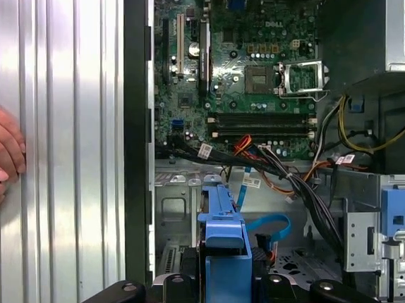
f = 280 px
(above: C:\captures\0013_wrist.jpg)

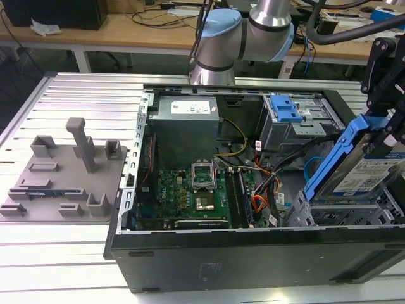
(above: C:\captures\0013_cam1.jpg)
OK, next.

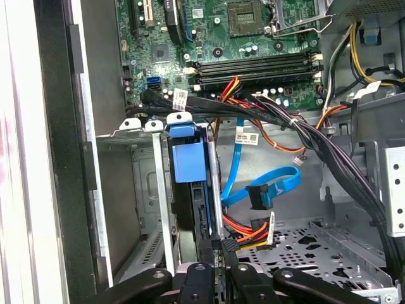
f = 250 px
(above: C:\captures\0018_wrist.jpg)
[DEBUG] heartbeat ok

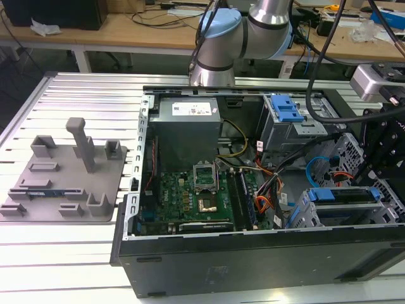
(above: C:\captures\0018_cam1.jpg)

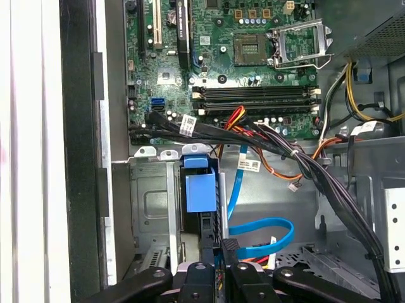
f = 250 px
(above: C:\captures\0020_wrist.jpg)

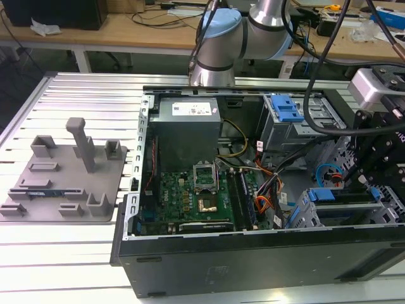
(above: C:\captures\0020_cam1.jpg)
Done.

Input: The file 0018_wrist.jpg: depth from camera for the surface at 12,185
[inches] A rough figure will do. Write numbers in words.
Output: Thirteen inches
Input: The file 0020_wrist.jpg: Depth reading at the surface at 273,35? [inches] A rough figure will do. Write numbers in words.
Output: Thirteen inches
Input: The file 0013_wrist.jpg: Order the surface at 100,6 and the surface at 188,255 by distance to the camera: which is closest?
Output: The surface at 188,255
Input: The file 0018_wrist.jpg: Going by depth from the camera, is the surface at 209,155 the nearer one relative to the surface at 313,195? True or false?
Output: True
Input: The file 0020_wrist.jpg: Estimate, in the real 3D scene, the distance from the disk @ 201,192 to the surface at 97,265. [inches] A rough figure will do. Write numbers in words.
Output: Three inches
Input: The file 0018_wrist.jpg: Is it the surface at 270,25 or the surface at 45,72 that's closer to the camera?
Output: The surface at 45,72
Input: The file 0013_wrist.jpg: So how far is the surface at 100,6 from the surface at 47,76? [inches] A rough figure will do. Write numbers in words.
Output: Five inches
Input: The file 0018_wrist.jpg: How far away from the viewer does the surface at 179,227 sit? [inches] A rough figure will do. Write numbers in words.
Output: Seven inches
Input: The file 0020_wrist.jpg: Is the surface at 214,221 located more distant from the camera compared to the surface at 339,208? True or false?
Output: False
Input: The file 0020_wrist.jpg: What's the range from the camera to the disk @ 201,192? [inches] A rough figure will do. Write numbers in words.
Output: Seven inches
